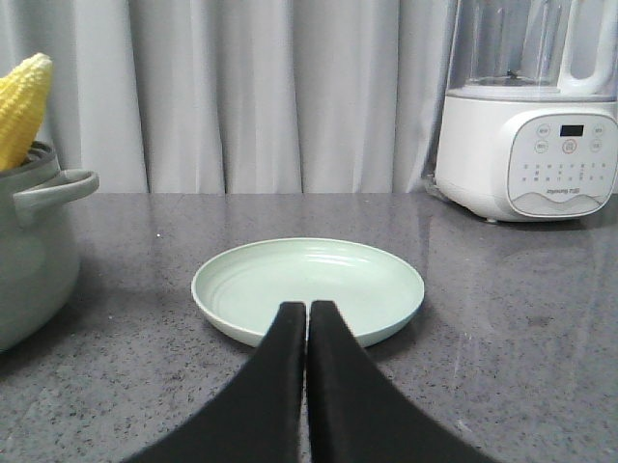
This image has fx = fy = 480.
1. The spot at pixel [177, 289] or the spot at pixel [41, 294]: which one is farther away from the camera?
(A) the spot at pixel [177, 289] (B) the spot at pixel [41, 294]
A
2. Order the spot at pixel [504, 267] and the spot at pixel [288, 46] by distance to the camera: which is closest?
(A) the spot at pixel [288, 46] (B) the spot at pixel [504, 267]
B
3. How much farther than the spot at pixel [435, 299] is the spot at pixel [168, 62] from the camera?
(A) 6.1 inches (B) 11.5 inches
B
